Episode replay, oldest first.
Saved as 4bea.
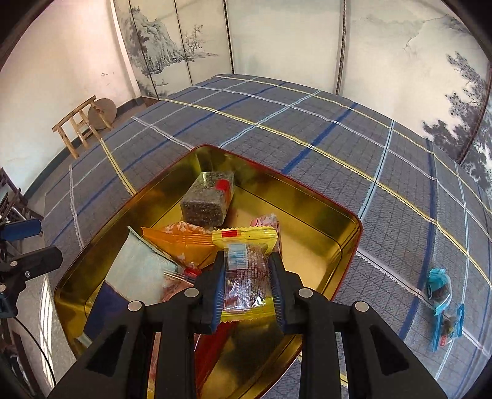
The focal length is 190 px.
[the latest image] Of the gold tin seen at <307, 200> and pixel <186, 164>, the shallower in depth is the gold tin seen at <307, 200>.
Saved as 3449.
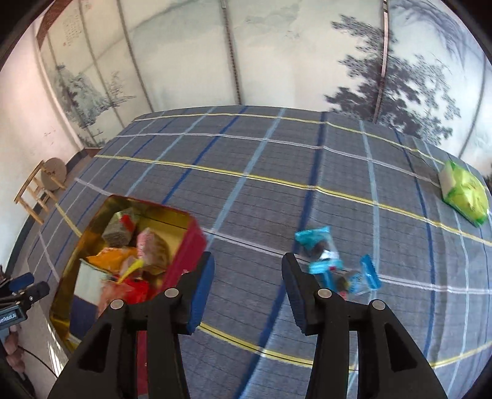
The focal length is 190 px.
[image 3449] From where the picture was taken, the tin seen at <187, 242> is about 0.182 meters away.
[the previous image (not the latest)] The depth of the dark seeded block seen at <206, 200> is 0.156 meters.
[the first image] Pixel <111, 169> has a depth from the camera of 0.269 meters.
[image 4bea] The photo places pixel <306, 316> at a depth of 0.064 meters.
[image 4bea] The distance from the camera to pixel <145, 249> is 0.134 meters.
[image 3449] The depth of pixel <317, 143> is 0.329 meters.
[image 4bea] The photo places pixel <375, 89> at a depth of 0.401 meters.
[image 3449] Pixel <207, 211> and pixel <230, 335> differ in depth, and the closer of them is pixel <230, 335>.
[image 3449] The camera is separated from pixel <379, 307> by 0.058 meters.
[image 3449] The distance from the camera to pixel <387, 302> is 0.149 meters.
